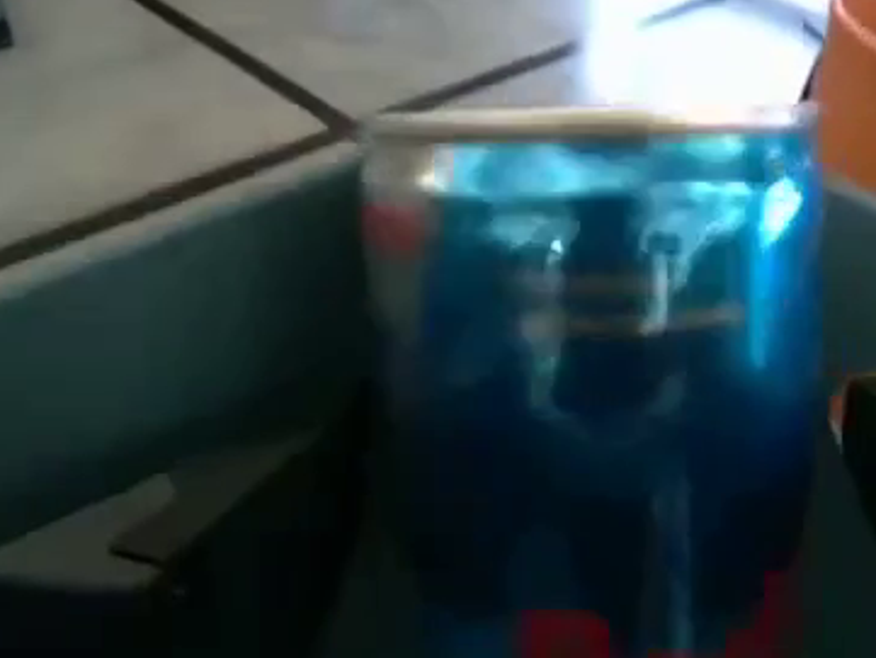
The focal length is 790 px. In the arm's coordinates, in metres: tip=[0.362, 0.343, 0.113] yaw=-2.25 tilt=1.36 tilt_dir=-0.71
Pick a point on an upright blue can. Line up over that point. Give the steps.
Upright blue can: at (593, 379)
Spot straight below the gripper: (611, 414)
Error right in the image ~ -0.006 m
Error up in the image ~ -0.014 m (measured parallel to the ground, though from here the point appears above the landing spot)
Image right, in the arm's axes = (cos(yaw), sin(yaw)) = (cos(-2.25), sin(-2.25)) = (-0.628, -0.778)
Image up, in the arm's axes = (-sin(yaw), cos(yaw)) = (0.778, -0.628)
Move = error right * image right + error up * image up = -0.006 * (-0.628, -0.778) + (-0.014) * (0.778, -0.628) = (-0.007, 0.013) m
Goal = tip + move = (0.362, 0.343) + (-0.007, 0.013) = (0.355, 0.356) m
Length of the move = sqrt((-0.007)**2 + 0.013**2) = 0.015 m
Lined up already (within 0.02 m)? 0.015 < 0.02, so yes
